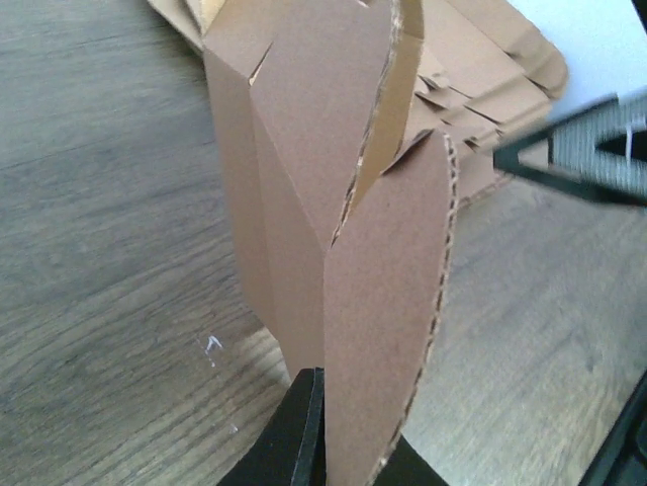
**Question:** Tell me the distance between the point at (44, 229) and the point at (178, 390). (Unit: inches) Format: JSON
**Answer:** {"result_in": 6.5}

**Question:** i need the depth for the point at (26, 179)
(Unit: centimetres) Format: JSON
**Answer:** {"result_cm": 32.0}

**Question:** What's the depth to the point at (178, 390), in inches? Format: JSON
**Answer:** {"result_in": 10.8}

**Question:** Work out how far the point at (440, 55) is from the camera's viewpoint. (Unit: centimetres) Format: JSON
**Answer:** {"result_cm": 59.5}

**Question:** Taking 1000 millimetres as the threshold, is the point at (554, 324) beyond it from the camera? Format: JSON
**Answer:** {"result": false}

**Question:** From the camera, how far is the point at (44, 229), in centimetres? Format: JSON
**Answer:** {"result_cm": 30.3}

